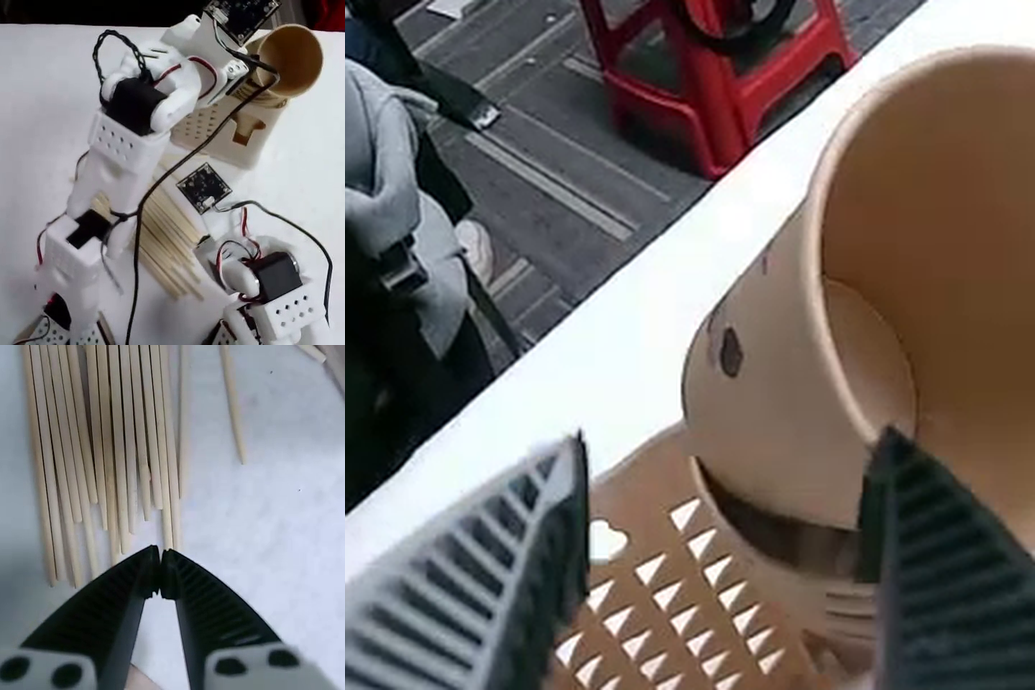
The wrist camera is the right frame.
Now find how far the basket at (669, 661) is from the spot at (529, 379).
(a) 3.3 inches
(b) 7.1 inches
b
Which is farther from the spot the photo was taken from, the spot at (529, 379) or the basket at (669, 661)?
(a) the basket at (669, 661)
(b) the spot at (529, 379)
b
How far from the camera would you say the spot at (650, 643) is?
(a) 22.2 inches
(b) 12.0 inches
b
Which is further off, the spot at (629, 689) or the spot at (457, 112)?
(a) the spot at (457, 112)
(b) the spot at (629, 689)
a
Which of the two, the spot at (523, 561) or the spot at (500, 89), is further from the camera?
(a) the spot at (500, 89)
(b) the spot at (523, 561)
a
